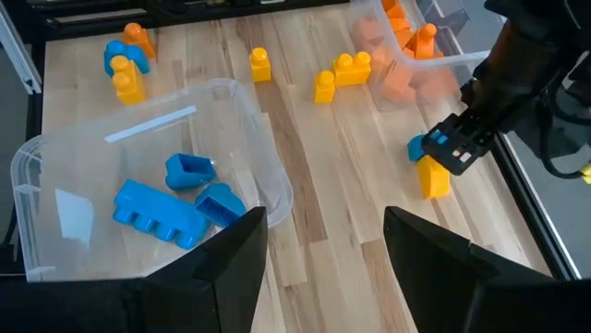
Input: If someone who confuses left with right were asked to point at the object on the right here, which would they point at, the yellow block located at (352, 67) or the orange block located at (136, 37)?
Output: the orange block
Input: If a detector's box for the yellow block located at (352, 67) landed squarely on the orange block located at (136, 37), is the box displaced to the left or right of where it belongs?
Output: left
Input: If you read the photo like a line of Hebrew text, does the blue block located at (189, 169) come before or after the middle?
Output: after
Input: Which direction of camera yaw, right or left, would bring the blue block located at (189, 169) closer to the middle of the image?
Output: left
